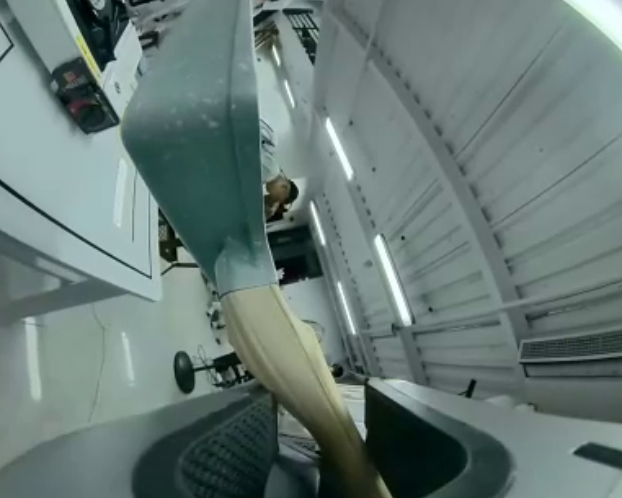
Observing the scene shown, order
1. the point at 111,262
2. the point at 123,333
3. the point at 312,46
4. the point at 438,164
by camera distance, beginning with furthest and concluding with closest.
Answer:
the point at 312,46 → the point at 438,164 → the point at 123,333 → the point at 111,262

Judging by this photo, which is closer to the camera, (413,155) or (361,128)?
(413,155)

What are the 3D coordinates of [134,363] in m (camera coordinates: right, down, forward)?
(-1.304, 0.829, 1.495)

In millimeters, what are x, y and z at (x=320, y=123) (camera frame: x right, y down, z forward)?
(179, -2463, 4534)

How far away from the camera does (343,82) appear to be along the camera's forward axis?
142.54 inches

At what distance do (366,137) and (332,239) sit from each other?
7.292 ft

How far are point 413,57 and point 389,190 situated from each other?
172.4cm

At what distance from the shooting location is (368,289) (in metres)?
4.594

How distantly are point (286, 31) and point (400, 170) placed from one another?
4.616 m

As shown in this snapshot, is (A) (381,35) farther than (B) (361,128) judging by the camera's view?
No

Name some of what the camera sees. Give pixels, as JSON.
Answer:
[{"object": "handle", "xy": [297, 381]}]

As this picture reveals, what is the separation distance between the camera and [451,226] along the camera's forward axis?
234.3cm

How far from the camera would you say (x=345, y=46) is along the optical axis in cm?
320.3

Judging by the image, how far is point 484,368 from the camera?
83.11 inches

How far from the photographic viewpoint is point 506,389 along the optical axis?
1.793 meters

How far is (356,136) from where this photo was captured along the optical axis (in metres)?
3.909

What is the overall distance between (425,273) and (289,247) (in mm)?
2969

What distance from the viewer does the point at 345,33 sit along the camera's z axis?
289.4cm
